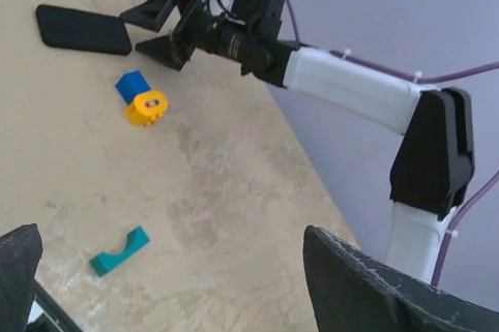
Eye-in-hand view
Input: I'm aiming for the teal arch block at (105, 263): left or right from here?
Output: I'd say left.
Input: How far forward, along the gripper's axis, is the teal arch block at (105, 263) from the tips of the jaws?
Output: Roughly 7.0 in ahead of the tips.
